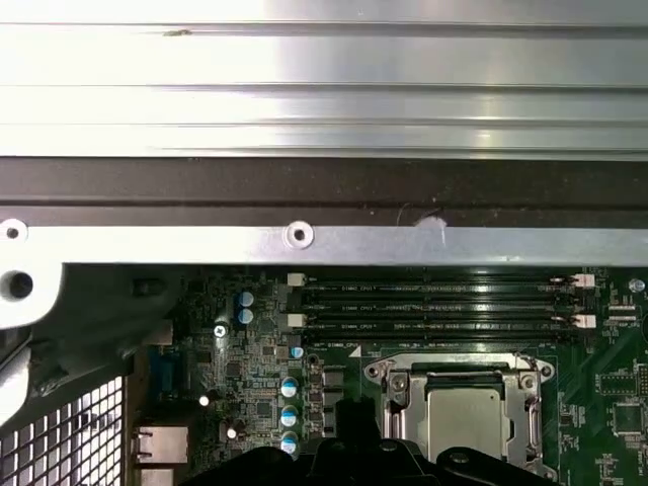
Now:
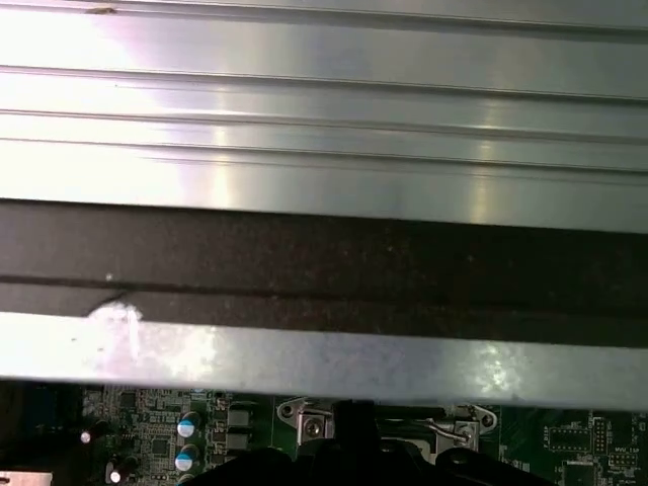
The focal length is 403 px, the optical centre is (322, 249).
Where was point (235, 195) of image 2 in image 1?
hidden
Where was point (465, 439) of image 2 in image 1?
[529, 387]
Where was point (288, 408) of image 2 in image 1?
[372, 369]
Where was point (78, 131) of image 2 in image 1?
[166, 137]
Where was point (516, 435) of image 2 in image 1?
[572, 383]
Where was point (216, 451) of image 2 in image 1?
[312, 410]
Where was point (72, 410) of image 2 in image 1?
[183, 381]
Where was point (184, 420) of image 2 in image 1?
[286, 383]
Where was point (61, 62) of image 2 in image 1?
[148, 77]
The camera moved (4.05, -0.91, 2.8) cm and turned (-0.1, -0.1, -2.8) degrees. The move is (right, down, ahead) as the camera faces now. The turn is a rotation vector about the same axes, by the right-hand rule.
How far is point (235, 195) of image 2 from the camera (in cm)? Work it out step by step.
In image 1: hidden, so can't triangulate
Estimated depth ~ 21.4 cm
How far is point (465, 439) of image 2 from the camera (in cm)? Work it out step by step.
In image 1: (529, 387)
Lens distortion: small
Corrected for the turn = (529, 387) rotated by (0.1, 0.1, 2.8) degrees = (523, 396)
Disparity in x = 523 - 465 = 58 px
Pixels from centre = 523 - 322 = 201 px
Depth = (focal length * move right - pixels from centre * move ahead) / disparity = (403 * 4.05 - 201 * 2.8) / 58 = (1632.15 - 562.8) / 58 = 1069.35 / 58 = 18.4 cm
